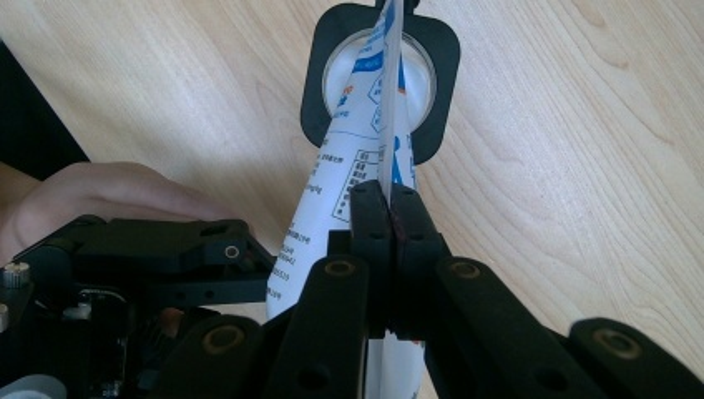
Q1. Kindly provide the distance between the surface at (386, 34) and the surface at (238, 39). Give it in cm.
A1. 16.1

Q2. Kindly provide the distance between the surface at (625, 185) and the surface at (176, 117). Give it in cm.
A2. 33.0

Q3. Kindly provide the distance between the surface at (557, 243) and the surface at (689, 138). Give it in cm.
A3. 11.6

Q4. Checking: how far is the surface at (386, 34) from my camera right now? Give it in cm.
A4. 13.5

